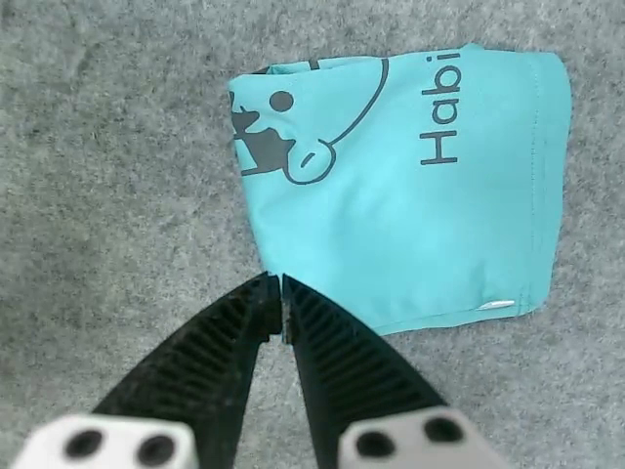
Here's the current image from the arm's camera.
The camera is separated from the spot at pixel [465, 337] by 0.281 m.
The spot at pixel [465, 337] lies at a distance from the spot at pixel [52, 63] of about 0.281 m.
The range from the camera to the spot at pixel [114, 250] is 0.250 m.
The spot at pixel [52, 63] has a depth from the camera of 0.226 m.
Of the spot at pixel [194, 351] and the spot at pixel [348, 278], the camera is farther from the spot at pixel [348, 278].
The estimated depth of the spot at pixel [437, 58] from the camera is 0.212 m.
